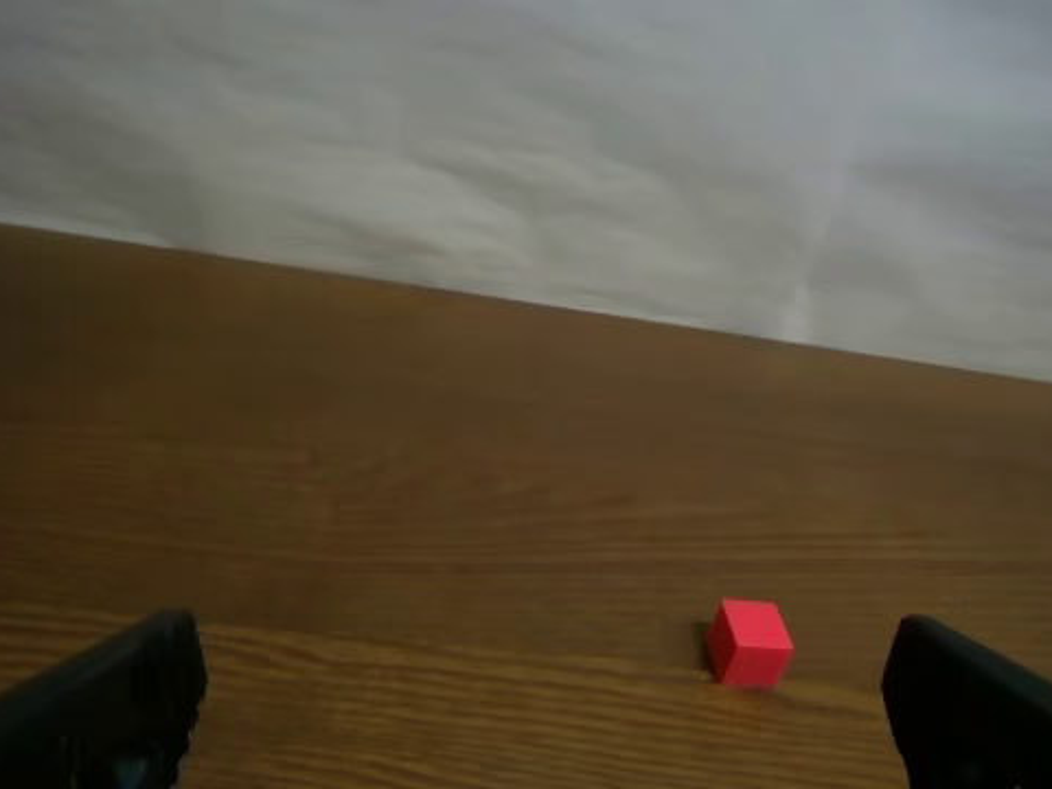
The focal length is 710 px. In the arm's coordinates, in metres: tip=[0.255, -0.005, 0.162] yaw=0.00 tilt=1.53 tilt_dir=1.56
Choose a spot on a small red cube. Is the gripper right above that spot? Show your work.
Small red cube: pixel (752, 645)
Spot straight below the gripper: below the picture
Gap right in the picture ~ 0.108 m
Gap up in the picture ~ 0.148 m
Picture right, in the arm's axes = (cos(yaw), sin(yaw)) = (cos(0.00), sin(0.00)) = (1.000, 0.000)
Picture up, in the arm's axes = (-sin(yaw), cos(yaw)) = (0.000, 1.000)
Move = gap right * picture right + gap up * picture up = 0.108 * (1.000, 0.000) + 0.148 * (0.000, 1.000) = (0.108, 0.148) m
New position = tip + move = (0.255, -0.005) + (0.108, 0.148) = (0.363, 0.143) m
Length of the move = sqrt(0.108**2 + 0.148**2) = 0.183 m
Lined up (within 0.02 m)? 0.183 >= 0.02, so no
